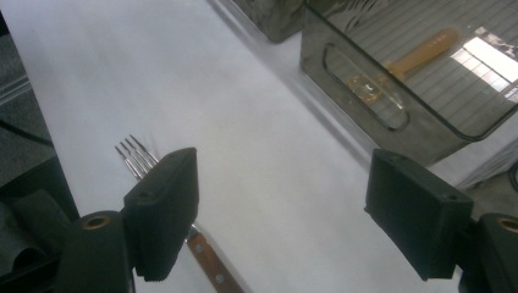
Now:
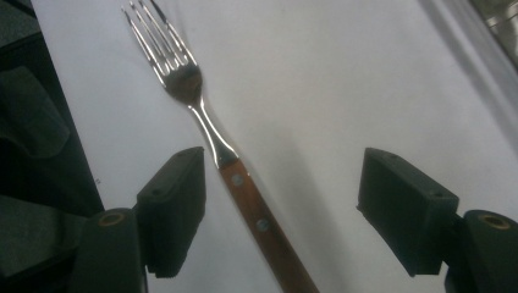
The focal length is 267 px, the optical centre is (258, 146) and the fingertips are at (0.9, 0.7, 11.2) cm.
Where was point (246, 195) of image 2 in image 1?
[207, 258]
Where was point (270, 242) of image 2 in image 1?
[227, 290]
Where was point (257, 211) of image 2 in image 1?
[215, 269]
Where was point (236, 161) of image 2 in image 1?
[198, 234]
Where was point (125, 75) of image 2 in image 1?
[119, 188]
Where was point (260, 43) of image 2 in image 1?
[208, 151]
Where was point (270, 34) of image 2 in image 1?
[214, 144]
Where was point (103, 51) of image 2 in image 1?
[104, 175]
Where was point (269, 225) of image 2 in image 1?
[225, 277]
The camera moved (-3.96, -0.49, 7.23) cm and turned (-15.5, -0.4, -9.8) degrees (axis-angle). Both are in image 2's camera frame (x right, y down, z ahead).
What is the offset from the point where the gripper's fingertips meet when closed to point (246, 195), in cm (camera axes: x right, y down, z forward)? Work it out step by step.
Match in image 1: (207, 258)
Lens distortion: small
With the camera's turn undone = (207, 258) rotated by (15.5, 0.4, 9.8) degrees = (201, 171)
Disparity in x = 201 - 246 = -45 px
Pixels from centre = 201 - 258 = -57 px
Depth = (focal length * move right - pixels from centre * move ahead) / disparity = (267 * (-3.96) - (-57) * 7.23) / (-45) = (-1057.32 - (-412.11)) / (-45) = -645.21 / (-45) = 14.3 cm
Right of the camera = (x - centre x) * depth / focal length = (246 - 258) * 14.3 / 267 = -0.6 cm
Down from the camera = (y - centre y) * depth / focal length = (195 - 146) * 14.3 / 267 = 2.6 cm
Offset = (right, down, depth) - fingertips = (-0.6, 2.6, 14.3) - (0.9, 0.7, 11.2) = (-1.5, 1.9, 3.1) cm
Between the fingers? no
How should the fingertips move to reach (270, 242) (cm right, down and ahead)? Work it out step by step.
Match in image 1: (227, 290)
Lens distortion: small
With the camera's turn undone = (227, 290) rotated by (15.5, 0.4, 9.8) degrees = (216, 201)
Disparity in x = 216 - 270 = -54 px
Pixels from centre = 216 - 258 = -42 px
Depth = (focal length * move right - pixels from centre * move ahead) / disparity = (267 * (-3.96) - (-42) * 7.23) / (-54) = (-1057.32 - (-303.66)) / (-54) = -753.66 / (-54) = 14.0 cm
Right of the camera = (x - centre x) * depth / focal length = (270 - 258) * 14.0 / 267 = 0.6 cm
Down from the camera = (y - centre y) * depth / focal length = (242 - 146) * 14.0 / 267 = 5.0 cm
Offset = (right, down, depth) - fingertips = (0.6, 5.0, 14.0) - (0.9, 0.7, 11.2) = (-0.3, 4.3, 2.8) cm
Between the fingers? no
